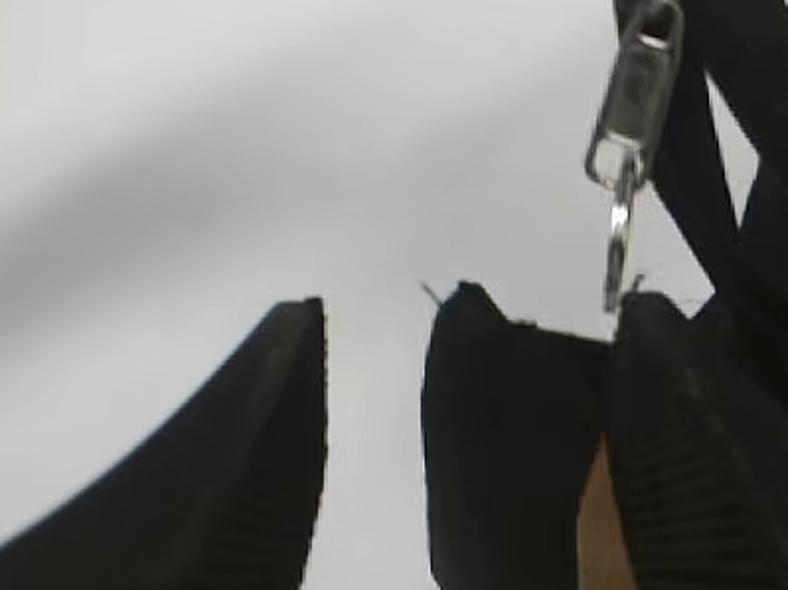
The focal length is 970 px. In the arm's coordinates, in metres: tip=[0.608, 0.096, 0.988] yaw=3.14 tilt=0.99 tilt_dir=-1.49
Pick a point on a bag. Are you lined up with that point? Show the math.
Bag: at (506, 490)
Spot straight below the gripper: (510, 504)
Error right in the image ≈ 0.000 m
Error up in the image ≈ 0.002 m
Image right, in the arm's axes = (cos(yaw), sin(yaw)) = (cos(3.14), sin(3.14)) = (-1.000, 0.002)
Image up, in the arm's axes = (-sin(yaw), cos(yaw)) = (-0.002, -1.000)
Move = error right · image right + error up · image up = 0.000 · (-1.000, 0.002) + 0.002 · (-0.002, -1.000) = (0.000, -0.002) m
Goal = tip + move = (0.608, 0.096) + (0.000, -0.002) = (0.608, 0.094) m
Length of the move = √(0.000² + (-0.002)²) = 0.002 m
Lined up (within 0.02 m)? 0.002 < 0.02, so yes
